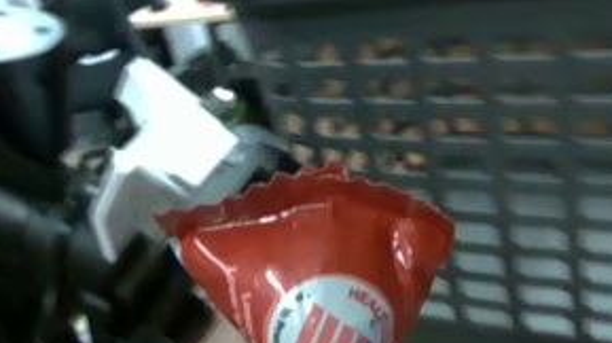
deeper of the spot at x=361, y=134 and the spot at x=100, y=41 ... the spot at x=100, y=41
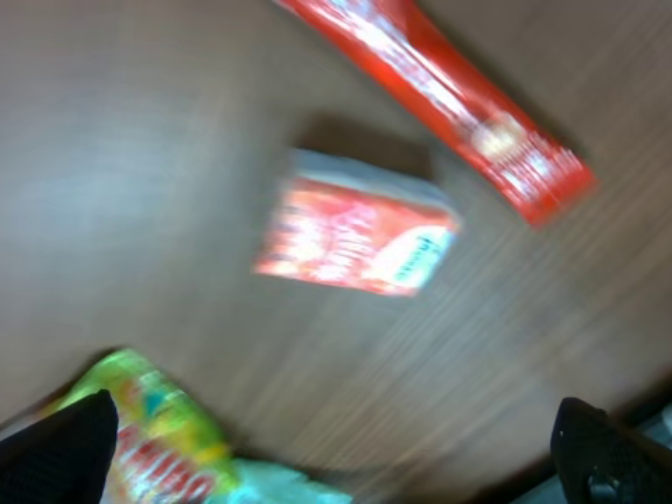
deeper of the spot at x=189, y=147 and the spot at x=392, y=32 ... the spot at x=189, y=147
